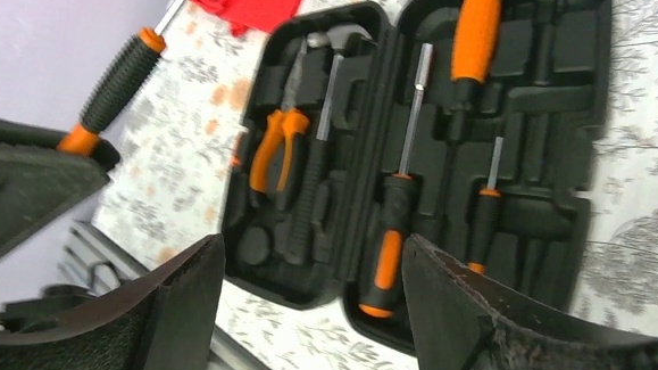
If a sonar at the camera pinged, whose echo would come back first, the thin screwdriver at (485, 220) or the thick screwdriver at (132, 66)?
the thick screwdriver
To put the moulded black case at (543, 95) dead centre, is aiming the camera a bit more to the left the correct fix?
no
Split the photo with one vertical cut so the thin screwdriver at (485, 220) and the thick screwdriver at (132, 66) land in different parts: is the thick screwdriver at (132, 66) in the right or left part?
left
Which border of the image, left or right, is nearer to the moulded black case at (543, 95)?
right
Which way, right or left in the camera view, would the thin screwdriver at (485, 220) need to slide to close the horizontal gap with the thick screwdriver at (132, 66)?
left
